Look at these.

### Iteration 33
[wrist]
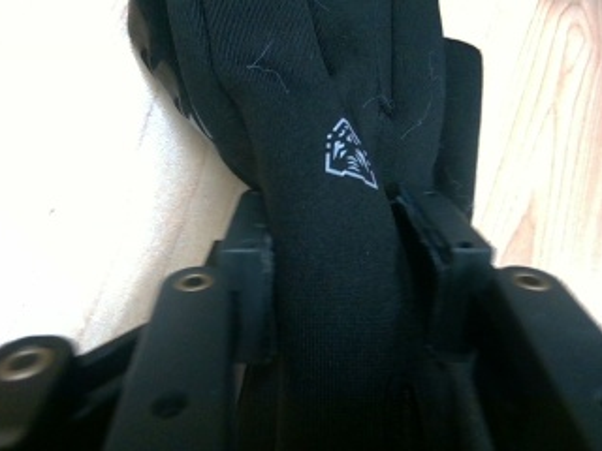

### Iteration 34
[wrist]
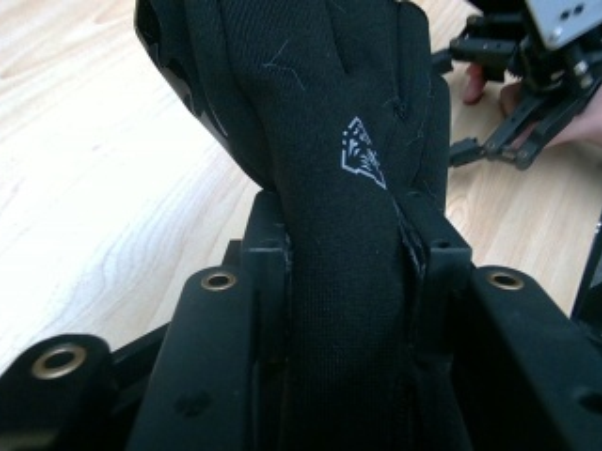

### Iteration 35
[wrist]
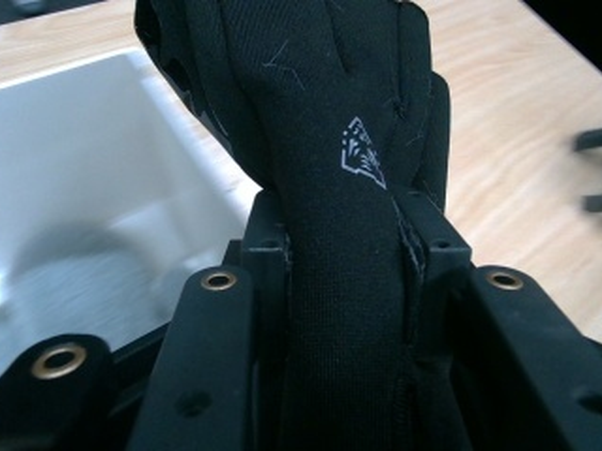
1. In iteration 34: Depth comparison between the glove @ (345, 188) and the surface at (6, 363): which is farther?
The surface at (6, 363), I'd say.
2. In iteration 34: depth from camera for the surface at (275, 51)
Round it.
9 centimeters, roughly.
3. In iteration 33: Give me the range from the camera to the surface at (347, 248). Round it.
8 centimeters or so.
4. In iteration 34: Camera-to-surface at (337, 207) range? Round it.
It's roughly 9 centimeters from the lens.
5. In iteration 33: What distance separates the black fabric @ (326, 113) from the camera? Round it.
About 9 centimeters from the camera.
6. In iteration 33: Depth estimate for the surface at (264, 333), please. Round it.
The surface at (264, 333) sits about 8 centimeters away.
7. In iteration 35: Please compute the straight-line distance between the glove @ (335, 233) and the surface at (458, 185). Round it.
My estimate is 35 centimeters.
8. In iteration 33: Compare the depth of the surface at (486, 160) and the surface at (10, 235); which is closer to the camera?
I'd say the surface at (10, 235).
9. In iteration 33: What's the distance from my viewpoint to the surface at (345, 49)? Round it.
I'd say 10 centimeters.
